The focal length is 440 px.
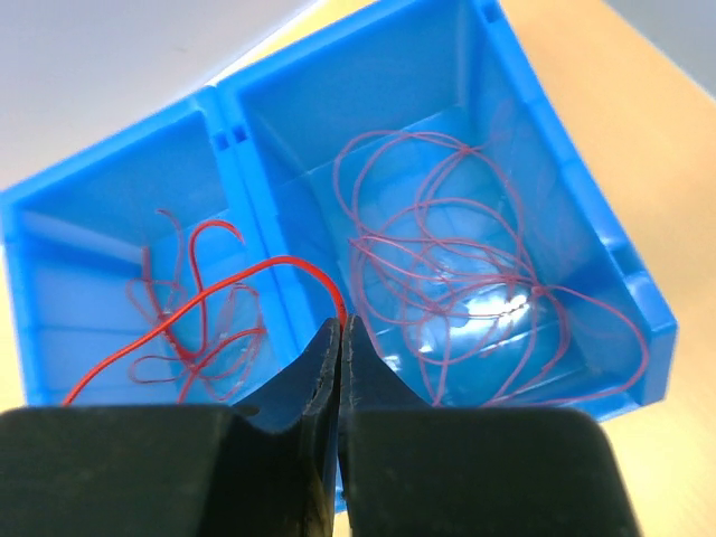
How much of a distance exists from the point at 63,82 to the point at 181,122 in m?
0.14

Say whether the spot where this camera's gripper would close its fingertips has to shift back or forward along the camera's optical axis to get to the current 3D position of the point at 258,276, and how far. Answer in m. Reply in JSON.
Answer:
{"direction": "forward", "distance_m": 0.061}

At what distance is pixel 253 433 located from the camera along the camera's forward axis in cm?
4.0

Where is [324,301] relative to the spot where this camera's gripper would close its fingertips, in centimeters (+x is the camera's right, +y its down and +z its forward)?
(-1.3, -0.3, 8.6)

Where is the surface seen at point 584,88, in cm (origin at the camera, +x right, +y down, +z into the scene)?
(16.0, -13.0, 31.2)

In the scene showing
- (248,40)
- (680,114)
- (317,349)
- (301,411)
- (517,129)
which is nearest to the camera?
(301,411)

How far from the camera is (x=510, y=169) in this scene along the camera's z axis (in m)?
0.26

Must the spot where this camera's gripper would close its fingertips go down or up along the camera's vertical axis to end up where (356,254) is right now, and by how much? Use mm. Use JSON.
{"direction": "up", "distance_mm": 31}

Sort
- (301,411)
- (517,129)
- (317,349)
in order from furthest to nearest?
1. (517,129)
2. (317,349)
3. (301,411)

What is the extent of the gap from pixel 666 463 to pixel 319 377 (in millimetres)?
265

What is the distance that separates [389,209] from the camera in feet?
1.04

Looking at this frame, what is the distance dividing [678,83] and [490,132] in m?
0.15

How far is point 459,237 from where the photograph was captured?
305 mm

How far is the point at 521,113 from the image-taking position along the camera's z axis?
0.686 ft

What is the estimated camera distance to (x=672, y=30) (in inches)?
11.44

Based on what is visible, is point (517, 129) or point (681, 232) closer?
point (517, 129)

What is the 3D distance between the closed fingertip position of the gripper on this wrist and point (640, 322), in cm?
12.2

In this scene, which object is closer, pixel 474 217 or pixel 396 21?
pixel 396 21

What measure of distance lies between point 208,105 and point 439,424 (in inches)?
9.57

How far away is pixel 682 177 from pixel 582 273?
0.456ft

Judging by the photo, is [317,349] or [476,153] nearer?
[317,349]

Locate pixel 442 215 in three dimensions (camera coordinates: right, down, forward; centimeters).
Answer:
(5.8, -3.9, 31.0)

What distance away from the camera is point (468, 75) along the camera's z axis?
0.27 m

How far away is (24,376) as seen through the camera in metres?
0.23

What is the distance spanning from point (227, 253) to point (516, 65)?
232 mm

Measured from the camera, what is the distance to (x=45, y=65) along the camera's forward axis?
29.5cm

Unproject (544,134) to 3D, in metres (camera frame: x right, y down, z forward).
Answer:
(0.082, -0.061, 0.196)
